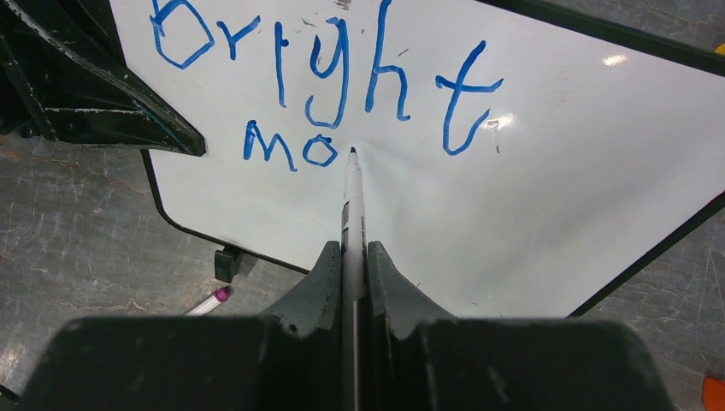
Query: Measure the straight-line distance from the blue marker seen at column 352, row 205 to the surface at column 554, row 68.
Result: 3.8 inches
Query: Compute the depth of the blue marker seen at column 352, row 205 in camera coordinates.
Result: Roughly 6.1 inches from the viewpoint.
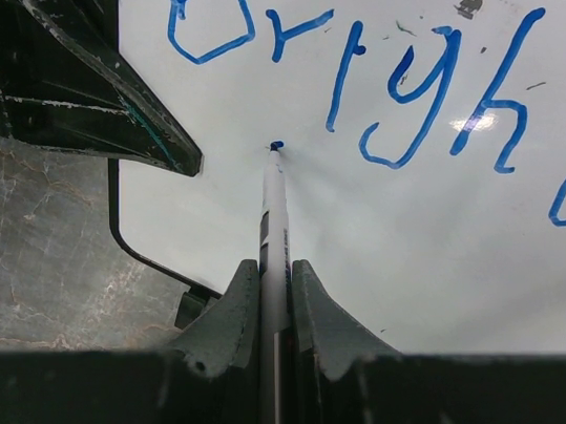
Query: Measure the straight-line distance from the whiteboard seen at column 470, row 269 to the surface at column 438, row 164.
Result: 2.1 inches
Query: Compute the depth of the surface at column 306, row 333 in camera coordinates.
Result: Roughly 3.5 inches from the viewpoint.
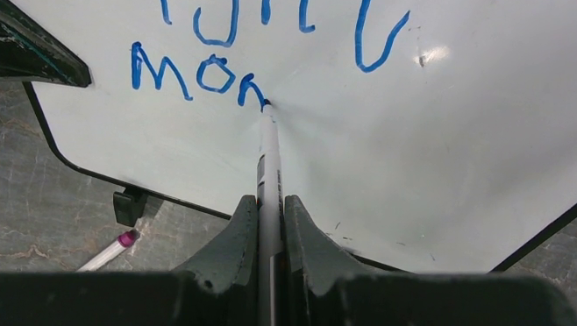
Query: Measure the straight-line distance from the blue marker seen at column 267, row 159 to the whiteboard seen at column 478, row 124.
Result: 3.6 inches
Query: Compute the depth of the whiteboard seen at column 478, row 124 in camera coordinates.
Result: Roughly 6.4 inches from the viewpoint.
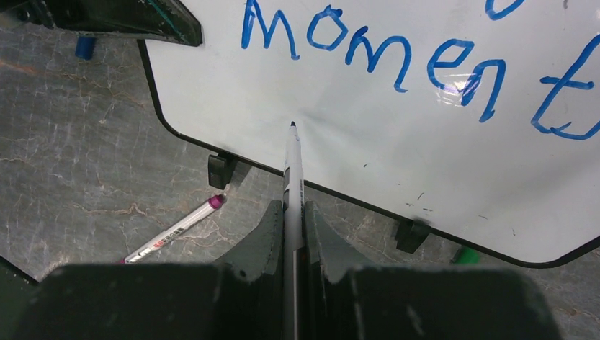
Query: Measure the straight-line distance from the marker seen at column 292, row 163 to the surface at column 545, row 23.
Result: 4.6 inches
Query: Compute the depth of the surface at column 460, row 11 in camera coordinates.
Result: Roughly 4.9 inches from the viewpoint.
